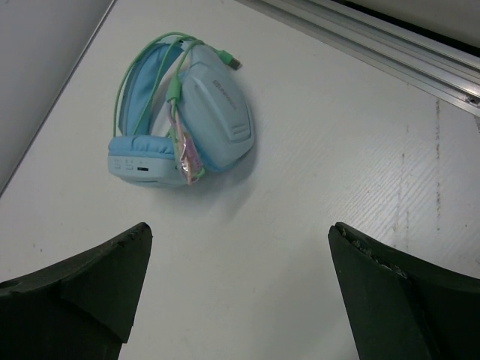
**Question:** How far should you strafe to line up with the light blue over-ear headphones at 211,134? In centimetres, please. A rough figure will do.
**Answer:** About 3 centimetres left.

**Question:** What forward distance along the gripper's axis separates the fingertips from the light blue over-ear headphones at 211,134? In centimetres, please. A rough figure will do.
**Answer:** About 15 centimetres, forward only.

